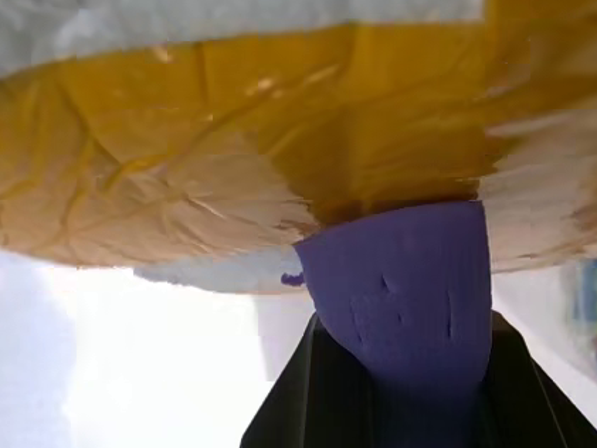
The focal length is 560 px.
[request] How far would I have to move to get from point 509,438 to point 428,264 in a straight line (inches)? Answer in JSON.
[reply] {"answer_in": 0.9}
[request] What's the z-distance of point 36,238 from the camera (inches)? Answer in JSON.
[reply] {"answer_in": 3.5}
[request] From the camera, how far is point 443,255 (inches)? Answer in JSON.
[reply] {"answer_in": 2.4}
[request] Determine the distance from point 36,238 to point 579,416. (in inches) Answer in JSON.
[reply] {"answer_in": 3.2}
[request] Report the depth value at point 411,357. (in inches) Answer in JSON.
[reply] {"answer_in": 2.6}
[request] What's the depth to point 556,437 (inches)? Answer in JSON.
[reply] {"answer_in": 2.4}
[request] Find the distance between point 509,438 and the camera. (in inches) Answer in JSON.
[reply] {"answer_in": 2.4}
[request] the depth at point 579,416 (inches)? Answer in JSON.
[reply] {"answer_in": 2.5}
